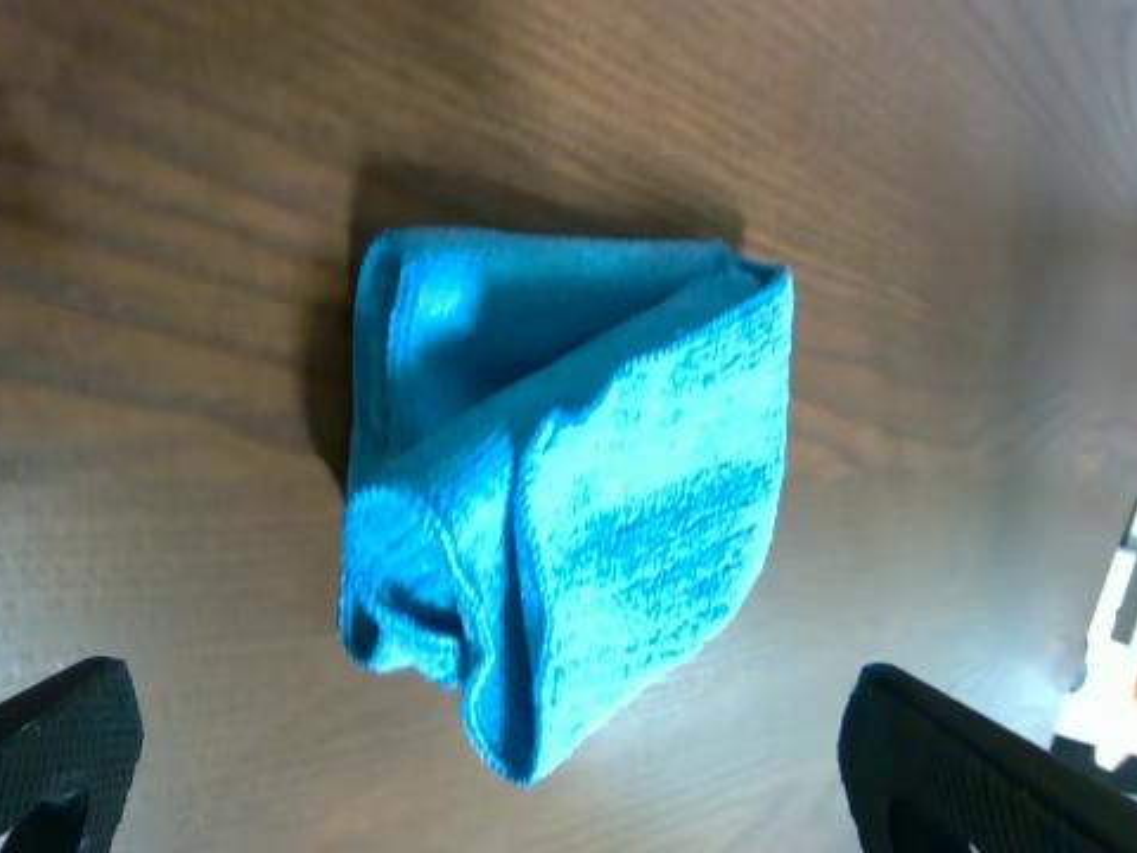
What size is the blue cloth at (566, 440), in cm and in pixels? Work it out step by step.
Physical span ≈ 13.2 cm
Endpoints: (550, 770), (577, 240)
Apparent span = √((577 - 550)² + (770 - 240)²) = 531 px
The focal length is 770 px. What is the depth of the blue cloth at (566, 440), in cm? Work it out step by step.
Depth = focal length · physical span / apparent span = 770 · 13.2 / 531 = 19.1 cm
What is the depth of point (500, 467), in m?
0.15
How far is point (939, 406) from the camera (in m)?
0.41
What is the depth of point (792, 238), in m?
0.29
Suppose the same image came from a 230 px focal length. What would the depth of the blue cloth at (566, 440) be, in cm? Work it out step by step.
Depth = focal length · physical span / apparent span = 230 · 13.2 / 531 = 5.7 cm
